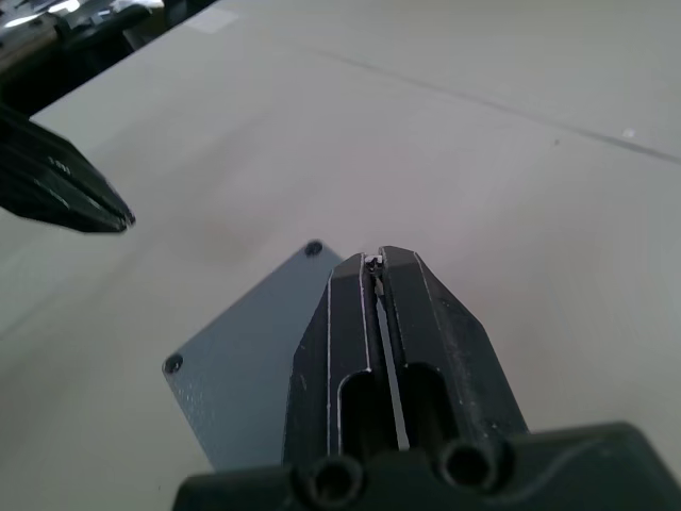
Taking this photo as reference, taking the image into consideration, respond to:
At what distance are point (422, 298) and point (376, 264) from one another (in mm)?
20

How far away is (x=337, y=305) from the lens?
0.07 metres

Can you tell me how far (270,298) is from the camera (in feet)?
0.44

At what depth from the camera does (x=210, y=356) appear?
0.409 feet

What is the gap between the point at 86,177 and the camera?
17.6 centimetres

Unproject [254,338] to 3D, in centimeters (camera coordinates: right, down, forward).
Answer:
(-2.6, 2.6, 12.5)

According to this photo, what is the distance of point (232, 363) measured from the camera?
0.12 m

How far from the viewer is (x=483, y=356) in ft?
0.21

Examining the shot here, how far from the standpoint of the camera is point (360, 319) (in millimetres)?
70

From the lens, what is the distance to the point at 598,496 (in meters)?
0.04

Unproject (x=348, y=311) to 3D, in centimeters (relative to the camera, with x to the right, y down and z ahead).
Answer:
(0.1, 1.0, 7.2)

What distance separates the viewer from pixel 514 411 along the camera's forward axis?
0.198ft

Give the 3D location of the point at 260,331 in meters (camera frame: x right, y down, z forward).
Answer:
(-0.024, 0.024, 0.126)
